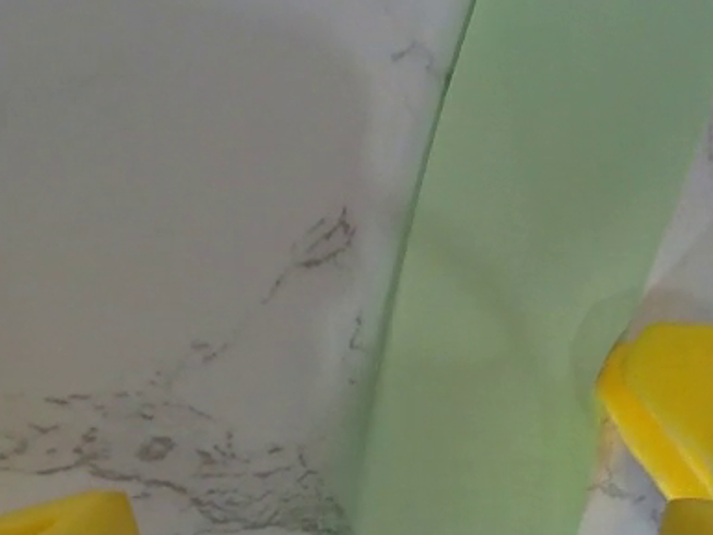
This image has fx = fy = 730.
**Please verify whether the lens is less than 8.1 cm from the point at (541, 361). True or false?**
False

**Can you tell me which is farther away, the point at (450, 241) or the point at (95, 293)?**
point at (450, 241)

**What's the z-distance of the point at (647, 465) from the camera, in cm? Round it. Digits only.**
19

